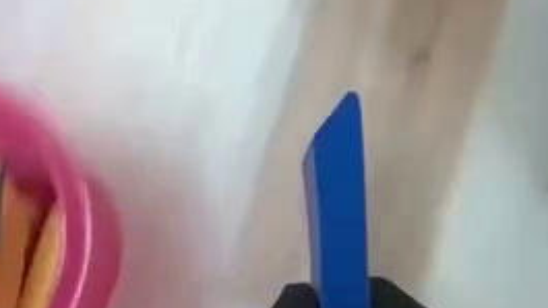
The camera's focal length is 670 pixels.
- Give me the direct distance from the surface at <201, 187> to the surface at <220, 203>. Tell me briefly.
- Roughly 0.005 m.
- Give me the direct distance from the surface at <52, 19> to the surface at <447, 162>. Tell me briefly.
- Roughly 0.091 m.
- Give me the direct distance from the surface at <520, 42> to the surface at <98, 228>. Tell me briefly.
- Roughly 0.094 m.
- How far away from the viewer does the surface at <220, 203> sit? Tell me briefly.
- Close to 0.139 m.
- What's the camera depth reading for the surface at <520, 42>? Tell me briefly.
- Estimated at 0.142 m.
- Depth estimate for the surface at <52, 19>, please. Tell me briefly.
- About 0.150 m.
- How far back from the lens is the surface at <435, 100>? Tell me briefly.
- The depth is 0.141 m.
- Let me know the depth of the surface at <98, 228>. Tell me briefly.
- Close to 0.127 m.
